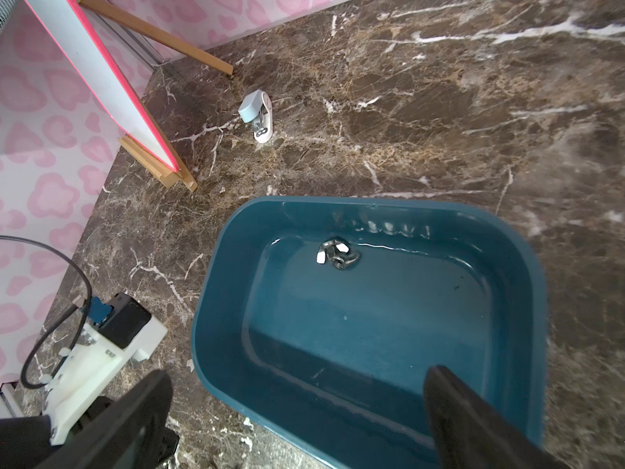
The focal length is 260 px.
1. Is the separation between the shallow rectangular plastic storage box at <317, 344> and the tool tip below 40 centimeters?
yes
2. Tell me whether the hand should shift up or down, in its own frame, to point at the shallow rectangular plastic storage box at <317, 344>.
down
